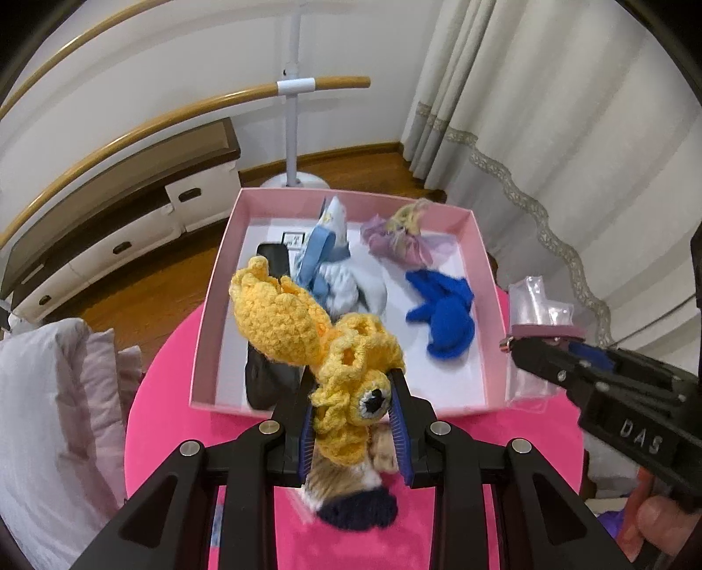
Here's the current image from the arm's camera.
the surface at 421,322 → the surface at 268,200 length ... 23.8 centimetres.
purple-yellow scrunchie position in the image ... 402,239
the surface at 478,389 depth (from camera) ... 28.6 centimetres.
